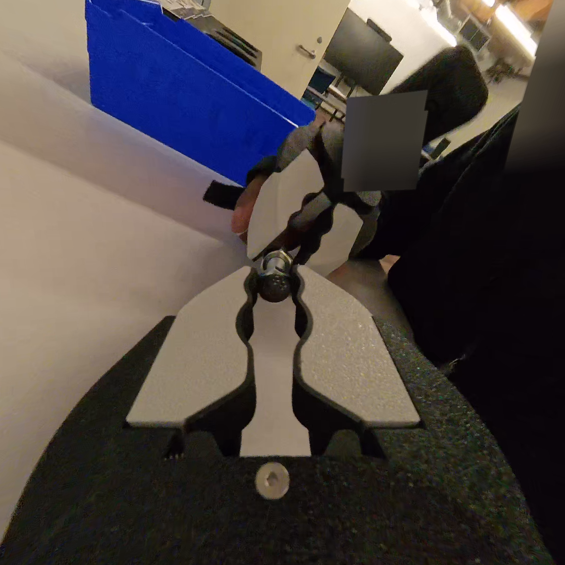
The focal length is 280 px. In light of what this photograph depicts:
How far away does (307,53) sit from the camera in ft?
7.401

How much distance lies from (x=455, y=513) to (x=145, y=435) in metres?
0.061

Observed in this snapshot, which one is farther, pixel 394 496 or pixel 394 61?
pixel 394 61

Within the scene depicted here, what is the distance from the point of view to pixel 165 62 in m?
0.291

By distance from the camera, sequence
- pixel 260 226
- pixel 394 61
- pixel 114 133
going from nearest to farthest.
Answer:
pixel 260 226 < pixel 114 133 < pixel 394 61

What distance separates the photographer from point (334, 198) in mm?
215

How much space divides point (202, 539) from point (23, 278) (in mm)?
184

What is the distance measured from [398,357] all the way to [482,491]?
0.111 feet

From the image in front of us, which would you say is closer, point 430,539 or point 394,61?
point 430,539

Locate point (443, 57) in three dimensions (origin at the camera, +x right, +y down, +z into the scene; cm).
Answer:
(8.9, -12.4, 16.2)

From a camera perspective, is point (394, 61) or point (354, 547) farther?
point (394, 61)

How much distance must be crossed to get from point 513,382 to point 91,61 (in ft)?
1.662

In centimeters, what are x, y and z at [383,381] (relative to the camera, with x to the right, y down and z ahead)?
(2.7, 2.7, 7.4)

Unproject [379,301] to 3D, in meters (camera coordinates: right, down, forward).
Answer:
(0.126, 0.028, 0.365)

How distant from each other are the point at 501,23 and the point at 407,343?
6.292 meters

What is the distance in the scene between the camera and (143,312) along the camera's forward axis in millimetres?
181

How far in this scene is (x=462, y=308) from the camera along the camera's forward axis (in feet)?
0.953

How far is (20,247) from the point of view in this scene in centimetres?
16.8

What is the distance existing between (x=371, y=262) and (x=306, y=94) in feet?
10.982

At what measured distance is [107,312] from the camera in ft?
0.551

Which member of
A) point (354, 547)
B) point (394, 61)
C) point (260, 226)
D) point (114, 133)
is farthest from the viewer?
point (394, 61)

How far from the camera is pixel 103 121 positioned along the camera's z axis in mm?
316

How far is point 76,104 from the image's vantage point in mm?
311
